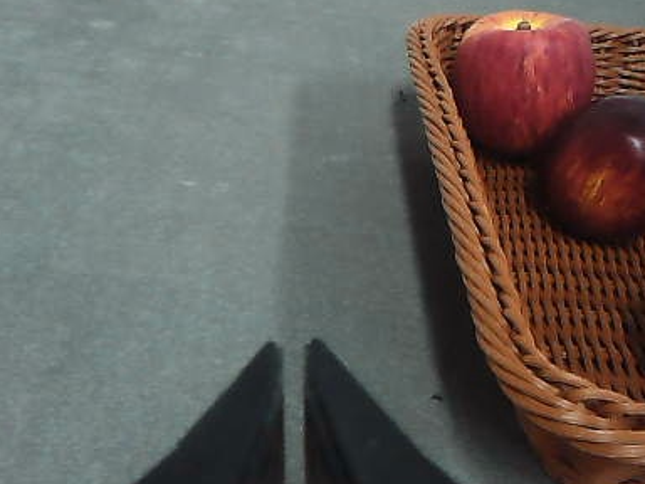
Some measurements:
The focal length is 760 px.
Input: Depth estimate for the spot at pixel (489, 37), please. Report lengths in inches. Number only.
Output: 14.6
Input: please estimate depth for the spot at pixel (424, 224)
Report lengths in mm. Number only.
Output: 366
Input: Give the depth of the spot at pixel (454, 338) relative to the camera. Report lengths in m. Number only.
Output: 0.306
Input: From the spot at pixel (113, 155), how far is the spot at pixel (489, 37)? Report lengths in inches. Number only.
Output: 7.8
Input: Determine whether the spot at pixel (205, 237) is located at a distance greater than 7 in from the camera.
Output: yes
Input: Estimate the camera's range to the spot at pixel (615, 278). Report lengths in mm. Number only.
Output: 335
